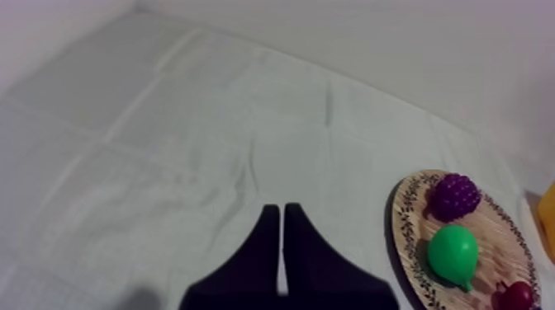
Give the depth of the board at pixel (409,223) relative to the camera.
approx. 0.379 meters

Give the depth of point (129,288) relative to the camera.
approx. 0.252 meters

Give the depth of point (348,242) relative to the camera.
approx. 0.345 meters

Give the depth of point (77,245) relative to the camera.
approx. 0.265 meters

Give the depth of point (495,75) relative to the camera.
approx. 0.576 meters

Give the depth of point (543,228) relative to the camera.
approx. 0.487 meters

